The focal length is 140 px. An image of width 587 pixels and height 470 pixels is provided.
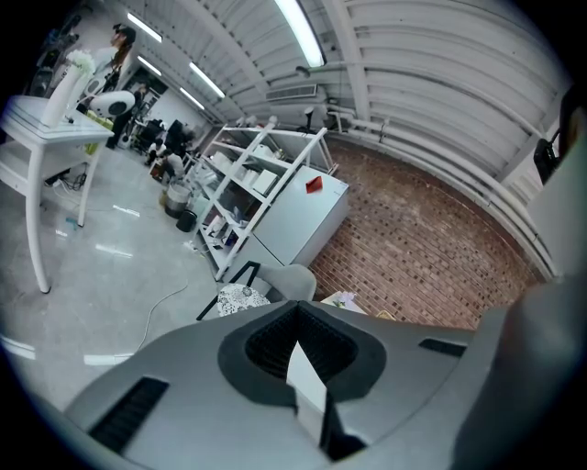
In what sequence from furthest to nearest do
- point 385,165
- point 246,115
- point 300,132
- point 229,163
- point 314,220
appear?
point 246,115
point 229,163
point 385,165
point 300,132
point 314,220

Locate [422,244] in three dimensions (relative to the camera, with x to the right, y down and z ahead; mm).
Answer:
(1375, 126, 1195)

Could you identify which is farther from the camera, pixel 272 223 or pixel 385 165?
pixel 385 165

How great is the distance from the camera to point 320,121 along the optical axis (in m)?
1.861

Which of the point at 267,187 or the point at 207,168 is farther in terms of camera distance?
the point at 207,168

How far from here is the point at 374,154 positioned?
1.678 meters

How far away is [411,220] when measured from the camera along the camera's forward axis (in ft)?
4.274

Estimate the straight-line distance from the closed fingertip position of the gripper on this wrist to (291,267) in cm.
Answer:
98.6

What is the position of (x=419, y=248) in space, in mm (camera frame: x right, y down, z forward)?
(1338, 165, 1201)

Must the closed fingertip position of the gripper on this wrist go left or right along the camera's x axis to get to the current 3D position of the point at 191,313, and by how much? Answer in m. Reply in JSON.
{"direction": "left", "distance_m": 0.821}

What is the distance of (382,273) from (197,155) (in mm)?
6330

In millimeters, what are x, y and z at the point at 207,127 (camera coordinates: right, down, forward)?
(-4034, -4879, 4829)

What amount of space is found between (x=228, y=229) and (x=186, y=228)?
2.117 ft

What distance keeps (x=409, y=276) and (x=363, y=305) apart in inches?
22.62

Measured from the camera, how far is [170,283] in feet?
3.011

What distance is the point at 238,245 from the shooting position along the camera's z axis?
135.9 cm

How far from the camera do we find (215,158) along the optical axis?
2.233 meters

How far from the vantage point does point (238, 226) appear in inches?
57.45

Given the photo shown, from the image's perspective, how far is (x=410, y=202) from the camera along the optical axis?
134.7 cm

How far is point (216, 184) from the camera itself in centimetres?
219.4

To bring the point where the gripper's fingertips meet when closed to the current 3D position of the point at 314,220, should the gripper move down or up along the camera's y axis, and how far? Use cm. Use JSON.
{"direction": "up", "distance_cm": 15.4}

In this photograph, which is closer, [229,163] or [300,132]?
[300,132]

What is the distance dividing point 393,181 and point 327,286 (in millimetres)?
1545

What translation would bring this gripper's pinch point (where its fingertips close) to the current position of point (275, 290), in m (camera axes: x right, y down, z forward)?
(-0.179, 0.441, 1.025)

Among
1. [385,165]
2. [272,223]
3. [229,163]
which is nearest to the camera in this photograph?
[272,223]

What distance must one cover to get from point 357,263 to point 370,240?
0.307m

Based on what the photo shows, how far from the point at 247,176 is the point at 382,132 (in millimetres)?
1916
